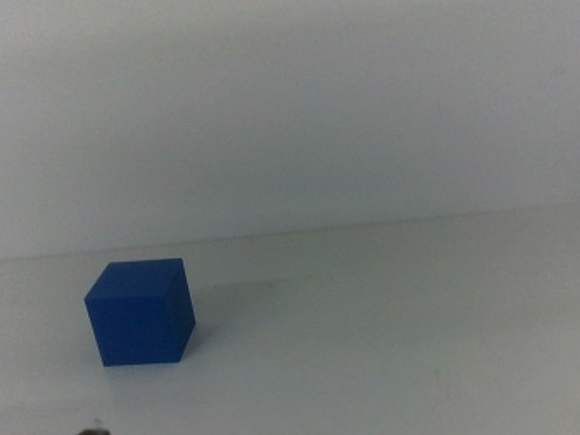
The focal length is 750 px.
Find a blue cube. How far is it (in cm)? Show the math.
Position in the image: (139, 305)
Edge pixels: (89, 316), (193, 309)
Size in the image = sqrt((193 - 89)^2 + (316 - 309)^2) = 104 px
True size ≈ 7.0 cm
Depth = focal length * true size / size in the image = 750 * 7.0 / 104 = 50.5 cm
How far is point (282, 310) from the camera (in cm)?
53.8
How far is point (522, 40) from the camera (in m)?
0.595
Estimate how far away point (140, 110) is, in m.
0.619
